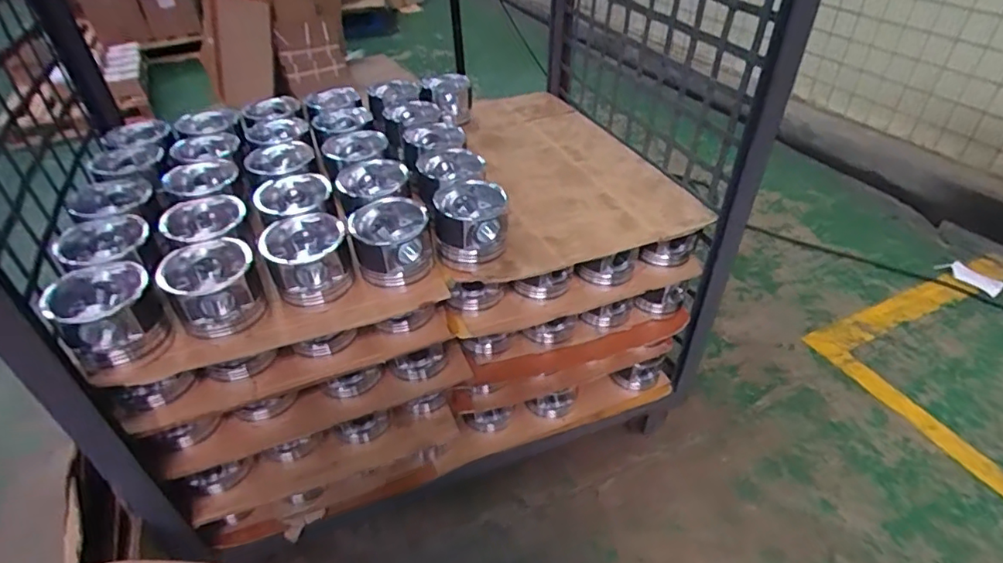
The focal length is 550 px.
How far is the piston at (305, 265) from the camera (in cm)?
79.7
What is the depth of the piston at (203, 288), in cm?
74.4
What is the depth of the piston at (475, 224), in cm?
86.7
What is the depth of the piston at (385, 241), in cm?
82.5
